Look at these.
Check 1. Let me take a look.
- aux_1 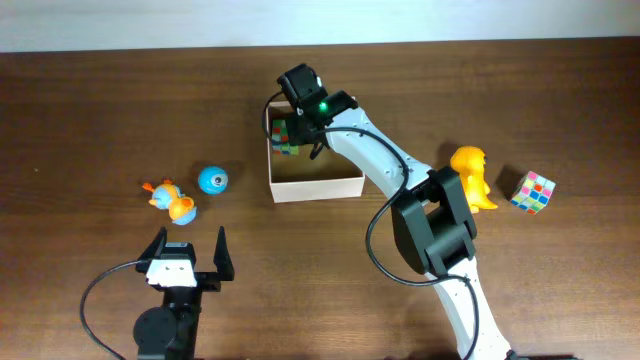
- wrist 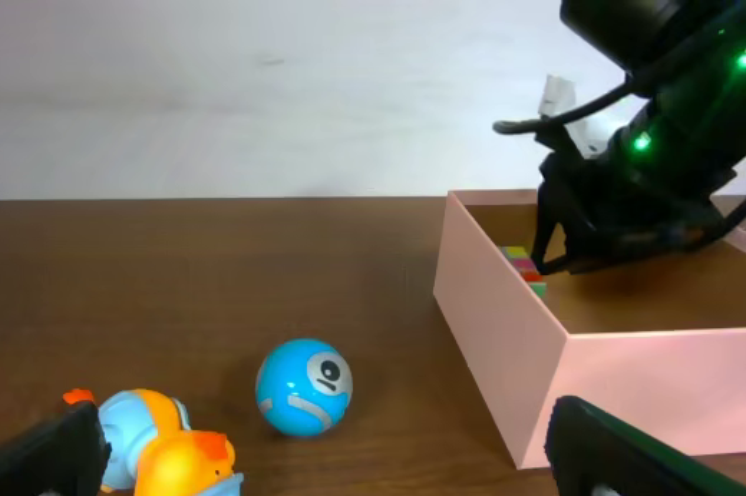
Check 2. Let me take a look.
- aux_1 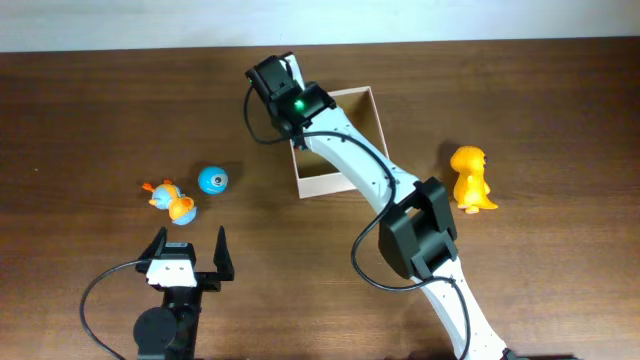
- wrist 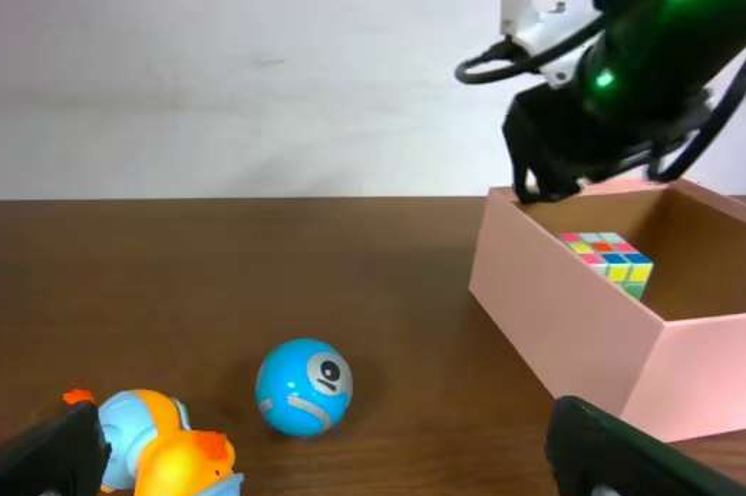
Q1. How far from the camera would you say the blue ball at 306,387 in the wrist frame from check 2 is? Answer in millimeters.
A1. 259 mm.

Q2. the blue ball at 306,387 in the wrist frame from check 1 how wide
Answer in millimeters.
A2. 56 mm.

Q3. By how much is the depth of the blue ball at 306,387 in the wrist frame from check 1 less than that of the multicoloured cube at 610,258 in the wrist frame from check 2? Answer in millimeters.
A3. 114 mm.

